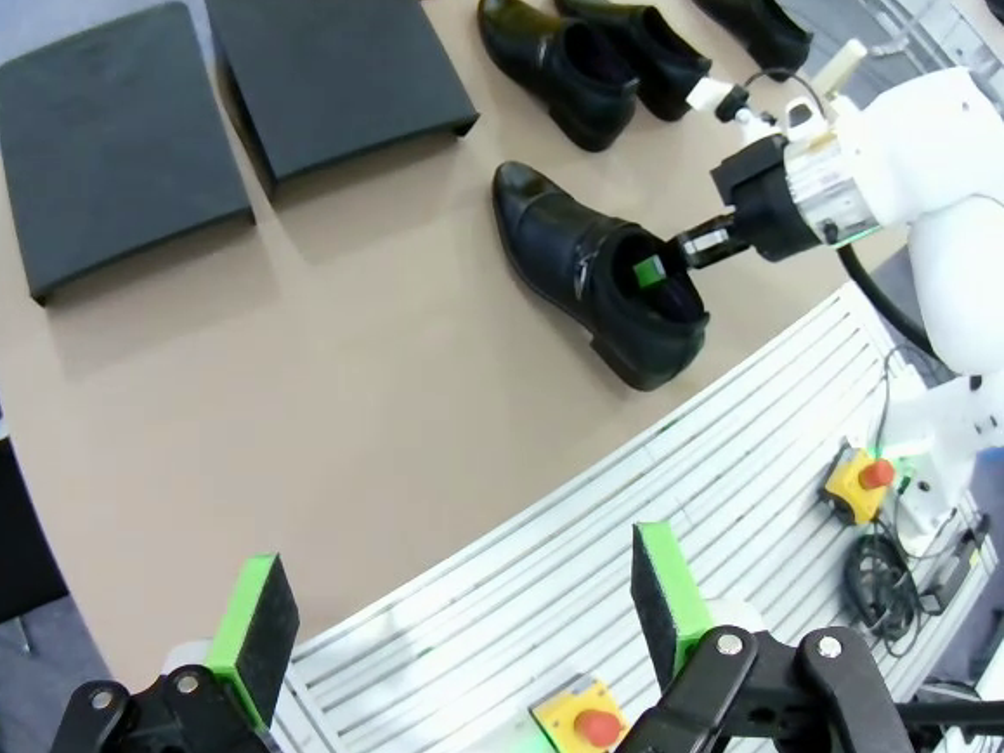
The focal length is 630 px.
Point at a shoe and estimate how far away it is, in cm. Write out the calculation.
Pixel: (571, 252)
Opposite edges: (555, 305), (636, 224)
Apparent size = √((636 − 555)² + (305 − 224)²) = 115 px
True size ≈ 10.4 cm
Depth = focal length × true size ÷ apparent size = 630 × 10.4 ÷ 115 = 57.0 cm
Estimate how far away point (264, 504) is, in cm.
49.8
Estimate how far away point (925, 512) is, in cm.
74.5
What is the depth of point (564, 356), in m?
0.595
